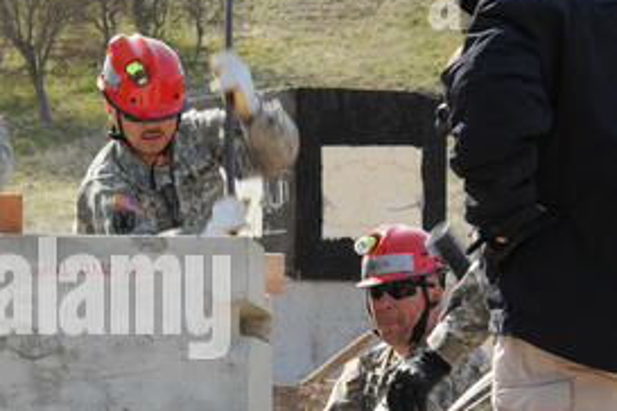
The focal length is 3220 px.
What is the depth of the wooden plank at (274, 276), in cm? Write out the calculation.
Endpoints: (274, 252), (274, 295)
True size ≈ 15.1 cm
Size in pixels = 295 - 252 = 43 px
Distance from the camera = focal length × true size / size in pixels = 3220 × 15.1 / 43 = 1130.7 cm
